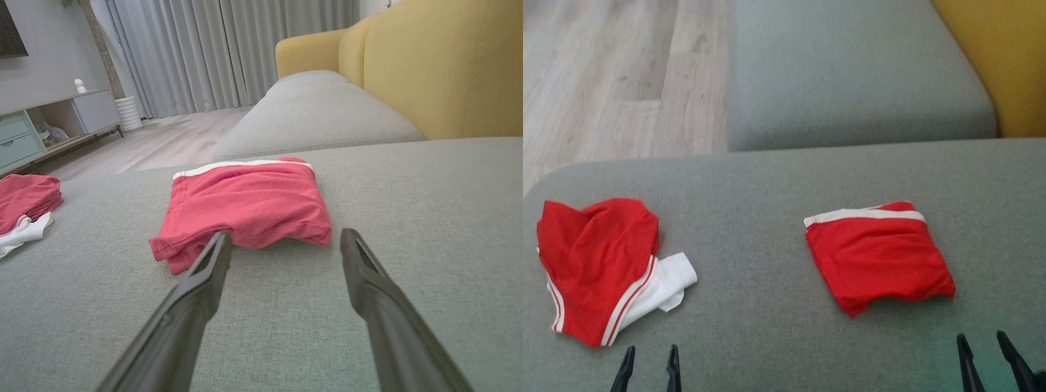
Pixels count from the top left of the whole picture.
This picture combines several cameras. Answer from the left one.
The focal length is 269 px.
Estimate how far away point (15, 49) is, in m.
2.066
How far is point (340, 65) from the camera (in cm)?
239.1
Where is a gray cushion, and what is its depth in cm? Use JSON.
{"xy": [477, 244], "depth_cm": 22.1}
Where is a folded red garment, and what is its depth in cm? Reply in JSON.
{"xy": [244, 204], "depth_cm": 23.9}
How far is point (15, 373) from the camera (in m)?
0.193
